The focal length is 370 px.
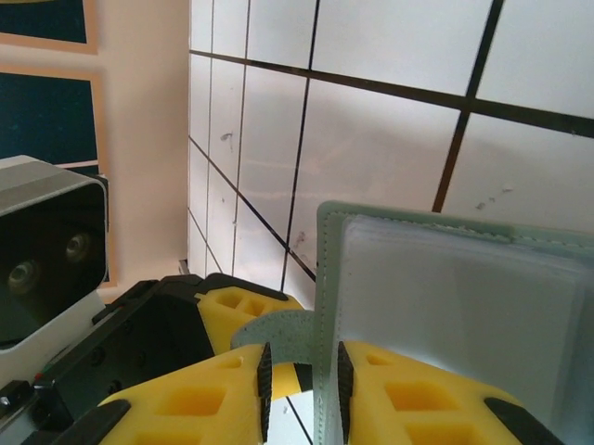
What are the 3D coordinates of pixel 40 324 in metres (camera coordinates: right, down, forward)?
(-0.085, 0.032, 0.120)

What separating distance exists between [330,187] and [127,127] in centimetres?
41.9

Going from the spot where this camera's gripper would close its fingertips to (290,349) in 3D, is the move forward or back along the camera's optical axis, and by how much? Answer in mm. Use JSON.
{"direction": "forward", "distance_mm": 48}

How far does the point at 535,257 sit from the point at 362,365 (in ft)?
0.161

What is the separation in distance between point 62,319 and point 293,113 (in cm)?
14.8

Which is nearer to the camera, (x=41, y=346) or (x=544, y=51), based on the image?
(x=544, y=51)

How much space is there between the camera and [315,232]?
0.192 meters

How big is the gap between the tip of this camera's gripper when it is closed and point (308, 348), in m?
0.047

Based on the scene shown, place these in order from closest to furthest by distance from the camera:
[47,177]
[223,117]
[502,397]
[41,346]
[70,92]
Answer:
[502,397], [47,177], [41,346], [223,117], [70,92]

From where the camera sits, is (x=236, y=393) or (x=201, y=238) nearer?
(x=236, y=393)

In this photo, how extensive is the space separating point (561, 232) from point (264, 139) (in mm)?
190

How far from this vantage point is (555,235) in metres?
0.084

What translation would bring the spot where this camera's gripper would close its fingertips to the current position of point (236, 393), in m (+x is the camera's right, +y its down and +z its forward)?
(-0.013, -0.004, -0.028)

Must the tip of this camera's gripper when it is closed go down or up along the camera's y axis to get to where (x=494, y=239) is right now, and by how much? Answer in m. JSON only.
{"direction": "up", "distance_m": 0.031}

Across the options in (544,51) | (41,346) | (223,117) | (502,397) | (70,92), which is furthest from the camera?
(70,92)

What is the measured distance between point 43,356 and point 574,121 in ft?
0.602

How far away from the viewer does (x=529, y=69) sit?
0.293 feet

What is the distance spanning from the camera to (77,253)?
12.4 cm

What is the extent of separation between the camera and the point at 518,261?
0.089 metres

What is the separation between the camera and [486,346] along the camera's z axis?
9.7 cm

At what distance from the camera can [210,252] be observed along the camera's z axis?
0.420 m

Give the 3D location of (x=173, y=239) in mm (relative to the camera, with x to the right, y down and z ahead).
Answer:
(-200, 21, 592)

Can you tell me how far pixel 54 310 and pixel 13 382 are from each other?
0.088 ft

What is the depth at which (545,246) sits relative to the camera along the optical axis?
0.084 meters

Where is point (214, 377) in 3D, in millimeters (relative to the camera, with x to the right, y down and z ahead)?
(-16, 30, 71)

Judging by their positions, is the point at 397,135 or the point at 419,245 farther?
the point at 397,135

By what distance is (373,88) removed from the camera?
0.466 ft
